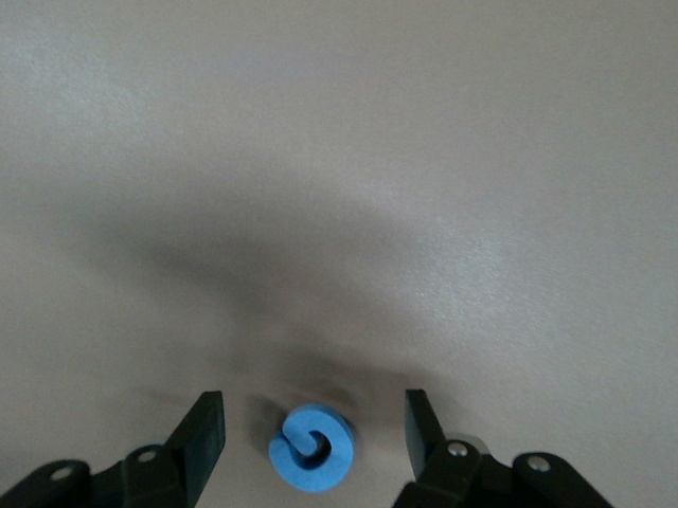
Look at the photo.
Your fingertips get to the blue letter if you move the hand 1 millimetre to the left, 14 millimetres down and 8 millimetres back.
